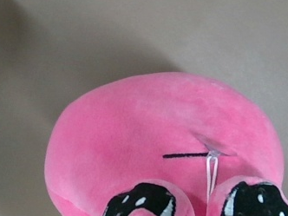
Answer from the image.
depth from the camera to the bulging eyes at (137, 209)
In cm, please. Roughly 15.3 cm from the viewpoint.
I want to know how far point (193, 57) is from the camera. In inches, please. 18.9 in.
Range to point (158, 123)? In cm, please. Looks like 21.9 cm.
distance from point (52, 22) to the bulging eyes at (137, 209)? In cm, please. It's about 40.5 cm.
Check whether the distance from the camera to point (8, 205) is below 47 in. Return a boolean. true
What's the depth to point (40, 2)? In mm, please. Somewhere near 497 mm.
